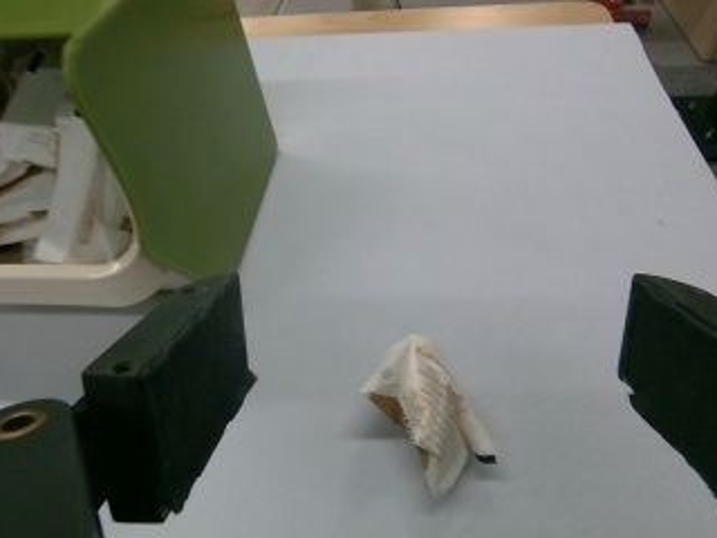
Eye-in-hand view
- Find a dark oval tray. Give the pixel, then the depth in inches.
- no dark oval tray in this image
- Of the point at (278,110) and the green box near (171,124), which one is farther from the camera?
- the point at (278,110)
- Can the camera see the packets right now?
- yep
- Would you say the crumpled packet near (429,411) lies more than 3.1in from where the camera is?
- yep
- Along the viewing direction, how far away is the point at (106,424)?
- 2.6in
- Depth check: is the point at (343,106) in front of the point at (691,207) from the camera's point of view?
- nope
